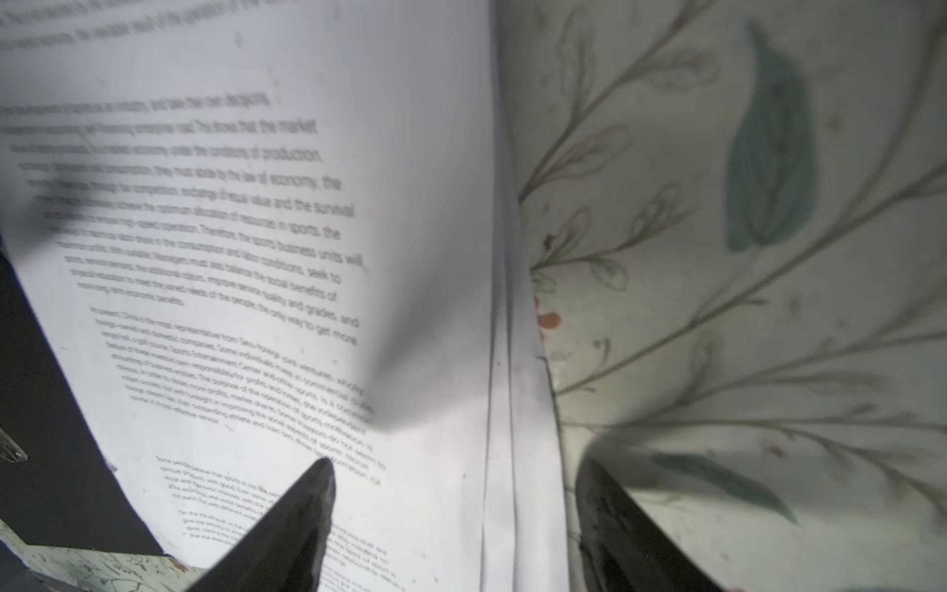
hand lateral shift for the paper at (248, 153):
5.2 cm to the left.
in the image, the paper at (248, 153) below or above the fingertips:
Above.
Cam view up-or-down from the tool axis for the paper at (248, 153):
Up.
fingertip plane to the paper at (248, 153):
2.9 cm.
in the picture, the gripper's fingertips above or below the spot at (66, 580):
Above.
